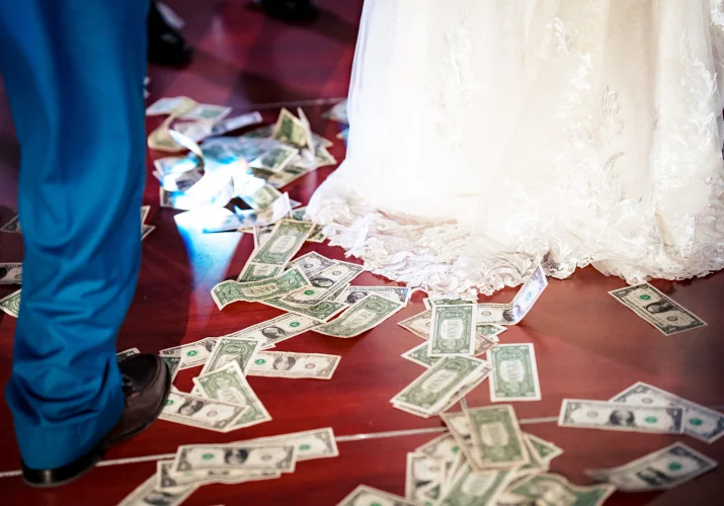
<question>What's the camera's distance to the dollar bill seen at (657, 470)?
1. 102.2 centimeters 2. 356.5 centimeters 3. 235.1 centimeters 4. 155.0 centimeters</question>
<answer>4</answer>
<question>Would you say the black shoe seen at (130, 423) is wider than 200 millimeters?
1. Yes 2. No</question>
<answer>2</answer>
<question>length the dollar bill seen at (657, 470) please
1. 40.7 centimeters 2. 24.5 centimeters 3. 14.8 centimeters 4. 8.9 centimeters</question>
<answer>3</answer>
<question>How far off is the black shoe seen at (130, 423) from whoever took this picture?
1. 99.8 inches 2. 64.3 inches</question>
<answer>2</answer>
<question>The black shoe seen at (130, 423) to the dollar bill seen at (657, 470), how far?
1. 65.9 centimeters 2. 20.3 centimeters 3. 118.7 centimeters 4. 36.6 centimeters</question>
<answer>1</answer>
